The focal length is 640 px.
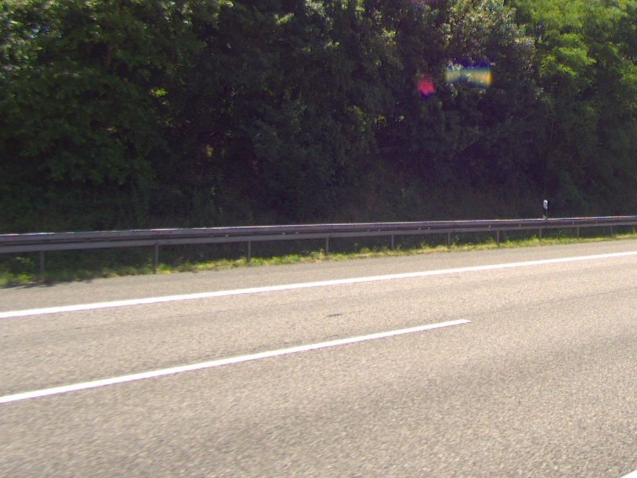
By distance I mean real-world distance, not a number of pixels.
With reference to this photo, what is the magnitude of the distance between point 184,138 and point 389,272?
11.1 m

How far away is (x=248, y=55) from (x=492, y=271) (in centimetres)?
965

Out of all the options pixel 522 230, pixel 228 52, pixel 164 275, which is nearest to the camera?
pixel 164 275

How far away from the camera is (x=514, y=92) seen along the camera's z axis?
2392 cm

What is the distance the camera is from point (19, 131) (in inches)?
636

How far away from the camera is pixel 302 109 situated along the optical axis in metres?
18.5

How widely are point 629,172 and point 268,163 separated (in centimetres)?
2298

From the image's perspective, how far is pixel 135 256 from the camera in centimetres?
1537

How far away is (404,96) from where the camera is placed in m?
22.6

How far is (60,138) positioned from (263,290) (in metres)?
11.6

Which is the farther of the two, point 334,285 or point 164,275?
point 164,275

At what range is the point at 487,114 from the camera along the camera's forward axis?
79.5 feet

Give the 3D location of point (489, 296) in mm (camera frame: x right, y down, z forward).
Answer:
(2484, 818, 9113)

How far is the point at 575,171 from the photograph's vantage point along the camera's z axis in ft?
92.2

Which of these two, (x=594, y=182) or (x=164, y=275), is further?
(x=594, y=182)

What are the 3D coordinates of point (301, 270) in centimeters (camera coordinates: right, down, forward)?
(-28, 57, 1254)

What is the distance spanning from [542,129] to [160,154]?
15.4 meters

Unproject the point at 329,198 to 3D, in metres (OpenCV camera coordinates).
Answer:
(0.39, -1.17, 19.59)

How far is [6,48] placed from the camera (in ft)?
54.0

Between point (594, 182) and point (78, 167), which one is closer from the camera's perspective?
point (78, 167)

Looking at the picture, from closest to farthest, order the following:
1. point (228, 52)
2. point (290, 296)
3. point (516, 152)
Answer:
point (290, 296) → point (228, 52) → point (516, 152)

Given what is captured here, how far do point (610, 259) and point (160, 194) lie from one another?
1178cm

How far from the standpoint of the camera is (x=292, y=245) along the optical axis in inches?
688
